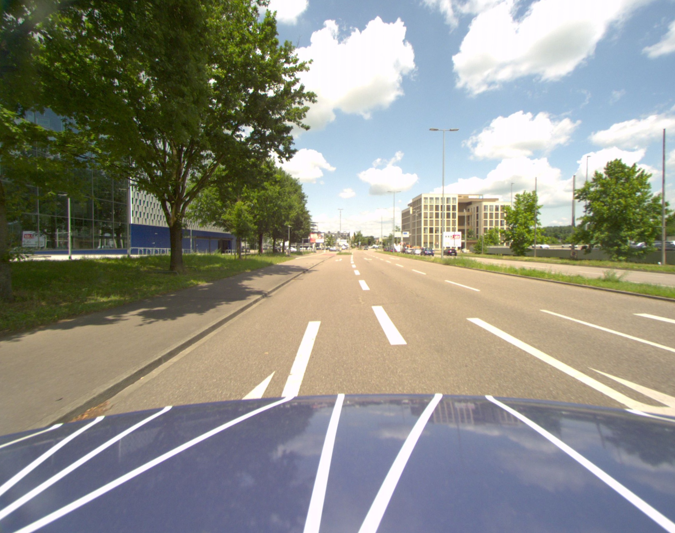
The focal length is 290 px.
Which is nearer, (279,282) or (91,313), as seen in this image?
(91,313)

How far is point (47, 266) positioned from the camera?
41.0 feet

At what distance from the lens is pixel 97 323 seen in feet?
20.5

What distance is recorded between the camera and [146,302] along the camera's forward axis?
8340 millimetres

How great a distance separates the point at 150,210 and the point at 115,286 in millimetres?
32679

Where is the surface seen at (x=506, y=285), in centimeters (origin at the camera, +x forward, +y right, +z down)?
(1114, 656, 74)

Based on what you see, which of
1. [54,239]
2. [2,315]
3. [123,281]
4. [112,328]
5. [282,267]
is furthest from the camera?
[54,239]

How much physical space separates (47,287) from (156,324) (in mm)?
6562

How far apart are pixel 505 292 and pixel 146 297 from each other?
11728mm

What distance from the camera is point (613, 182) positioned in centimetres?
2755

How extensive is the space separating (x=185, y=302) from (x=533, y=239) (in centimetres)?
4748

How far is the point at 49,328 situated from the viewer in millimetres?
5715

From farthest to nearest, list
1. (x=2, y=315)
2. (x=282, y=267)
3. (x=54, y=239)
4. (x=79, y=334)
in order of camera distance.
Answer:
(x=54, y=239) > (x=282, y=267) > (x=2, y=315) > (x=79, y=334)

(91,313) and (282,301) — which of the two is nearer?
(91,313)

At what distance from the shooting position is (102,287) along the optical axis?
398 inches

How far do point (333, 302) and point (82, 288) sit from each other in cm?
880

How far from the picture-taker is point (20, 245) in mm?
7207

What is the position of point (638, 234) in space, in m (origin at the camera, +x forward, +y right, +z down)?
(27.00, 28.76, -3.08)

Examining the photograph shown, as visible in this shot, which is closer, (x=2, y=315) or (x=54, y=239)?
(x=2, y=315)

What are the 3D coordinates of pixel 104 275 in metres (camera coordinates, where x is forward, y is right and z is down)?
(12.27, -9.77, 0.35)

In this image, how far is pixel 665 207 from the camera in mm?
25966

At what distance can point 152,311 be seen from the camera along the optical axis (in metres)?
7.35

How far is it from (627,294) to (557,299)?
1916mm
